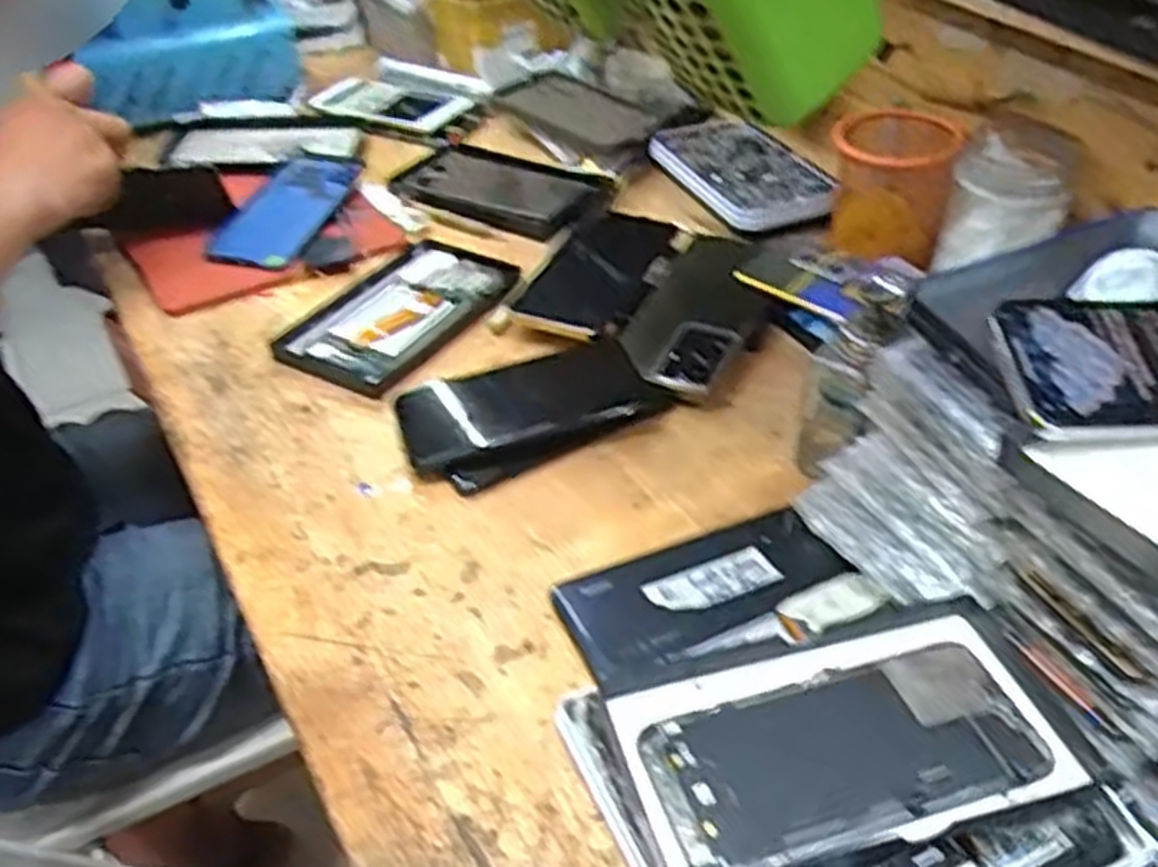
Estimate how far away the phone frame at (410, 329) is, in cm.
75.3
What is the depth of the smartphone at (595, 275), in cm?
77.4
